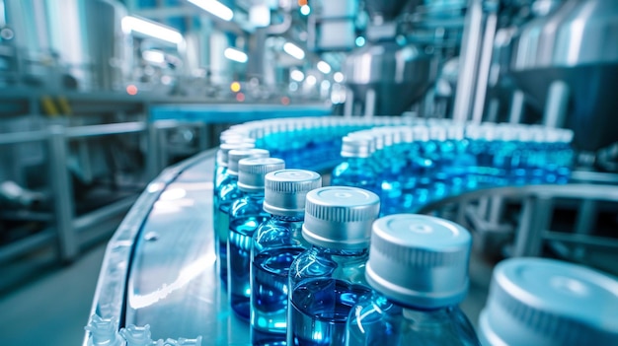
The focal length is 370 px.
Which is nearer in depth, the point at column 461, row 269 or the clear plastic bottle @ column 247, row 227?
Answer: The point at column 461, row 269.
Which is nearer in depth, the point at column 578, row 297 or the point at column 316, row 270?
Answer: The point at column 578, row 297.
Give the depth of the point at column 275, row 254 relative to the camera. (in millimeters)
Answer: 251 millimetres.
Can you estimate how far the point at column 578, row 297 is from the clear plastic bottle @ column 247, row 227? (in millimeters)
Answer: 202 millimetres.
